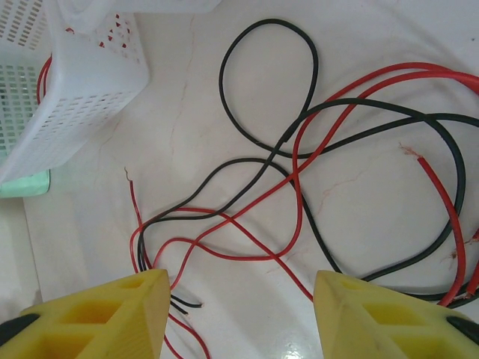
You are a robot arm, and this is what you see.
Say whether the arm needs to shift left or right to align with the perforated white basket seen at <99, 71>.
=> Left
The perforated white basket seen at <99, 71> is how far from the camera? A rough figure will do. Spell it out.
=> Twenty-four centimetres
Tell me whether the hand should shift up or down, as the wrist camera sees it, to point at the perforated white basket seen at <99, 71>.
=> Up
